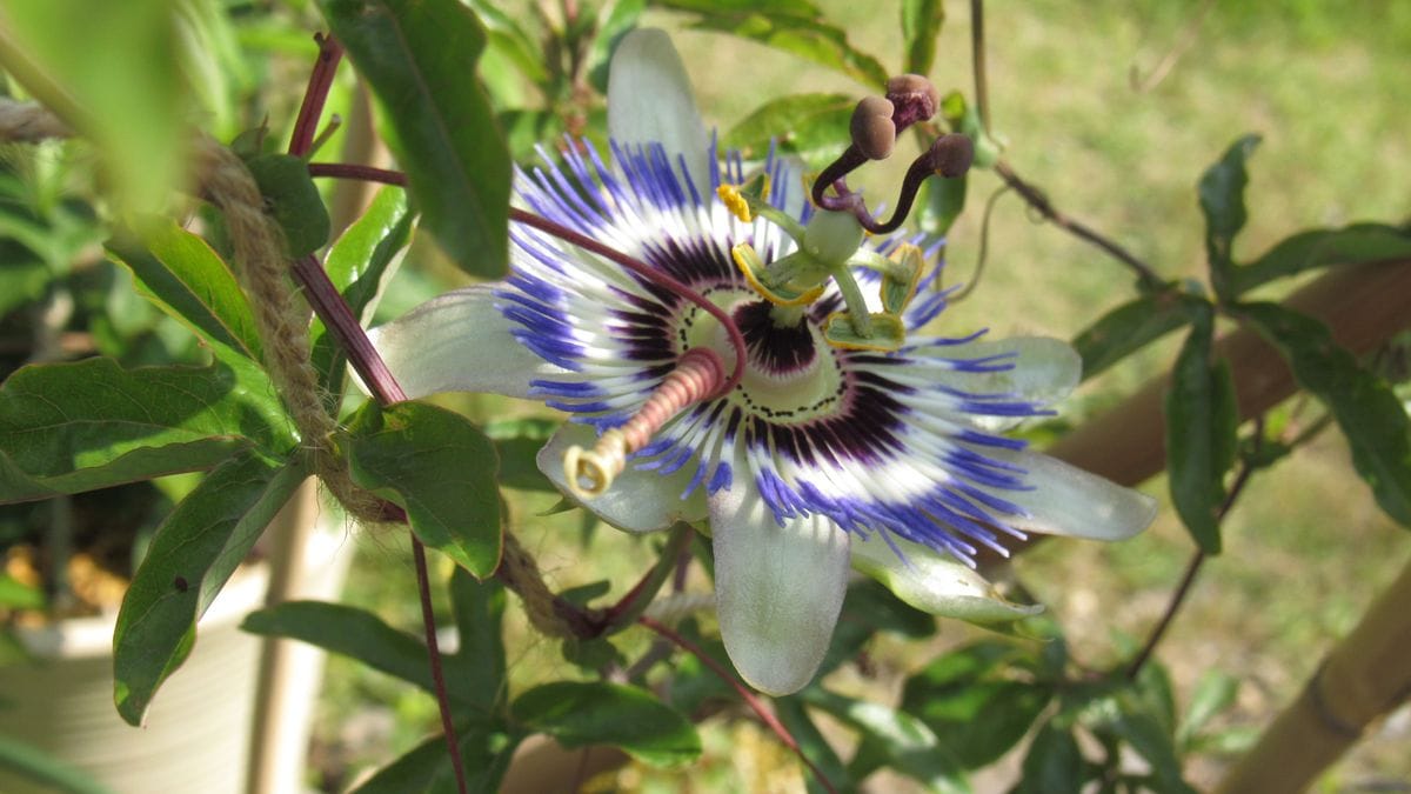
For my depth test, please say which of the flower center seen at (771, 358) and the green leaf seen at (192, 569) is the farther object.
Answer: flower center
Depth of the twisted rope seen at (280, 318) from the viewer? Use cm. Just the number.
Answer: 21.0
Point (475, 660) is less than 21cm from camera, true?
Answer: No.
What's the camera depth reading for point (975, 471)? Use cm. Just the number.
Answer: 25.9
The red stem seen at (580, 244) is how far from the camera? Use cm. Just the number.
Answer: 22.4
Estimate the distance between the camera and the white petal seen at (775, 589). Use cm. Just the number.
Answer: 23.5
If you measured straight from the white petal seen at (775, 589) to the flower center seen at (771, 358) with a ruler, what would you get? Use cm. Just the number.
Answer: 4.4
